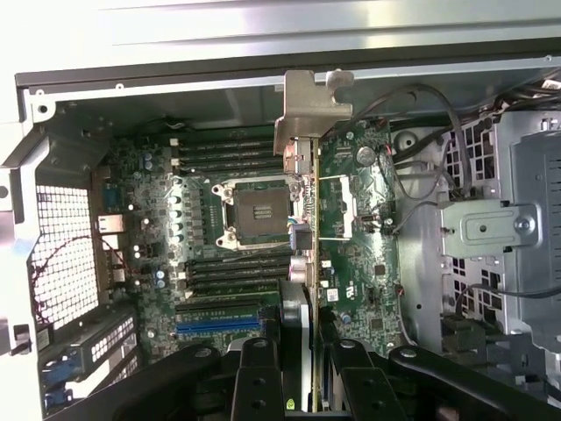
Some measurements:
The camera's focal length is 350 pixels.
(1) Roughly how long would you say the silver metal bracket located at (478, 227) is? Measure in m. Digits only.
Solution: 0.084
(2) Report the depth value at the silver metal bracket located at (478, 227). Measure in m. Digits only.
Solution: 0.292
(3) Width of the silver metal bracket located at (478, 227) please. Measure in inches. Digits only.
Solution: 1.8
